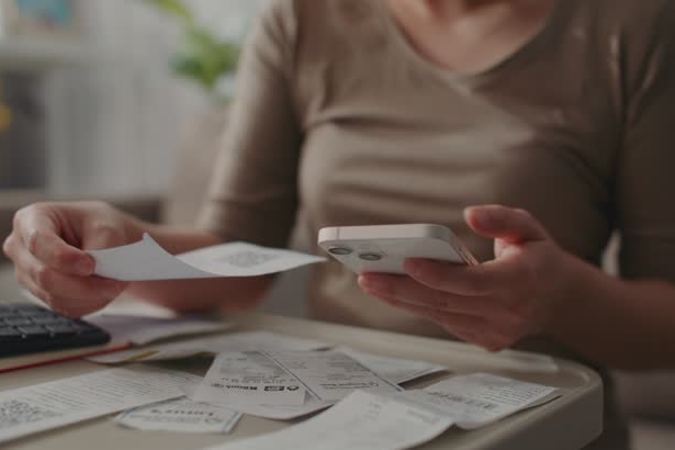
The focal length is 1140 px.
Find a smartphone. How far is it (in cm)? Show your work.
Location: (392, 246)
Endpoints: (317, 243), (465, 247)
Size in the image = √((465 − 317)² + (247 − 243)²) = 148 px
Physical size ≈ 7.5 cm
Distance = focal length × physical size ÷ size in the image = 1140 × 7.5 ÷ 148 = 57.8 cm
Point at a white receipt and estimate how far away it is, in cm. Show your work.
Location: (214, 347)
Endpoints: (91, 358), (328, 345)
Size in the image = √((328 − 91)² + (358 − 345)²) = 237 px
Physical size ≈ 14.8 cm
Distance = focal length × physical size ÷ size in the image = 1140 × 14.8 ÷ 237 = 71.2 cm
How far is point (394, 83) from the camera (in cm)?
89.1
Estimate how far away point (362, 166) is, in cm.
88.6
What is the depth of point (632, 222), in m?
0.845
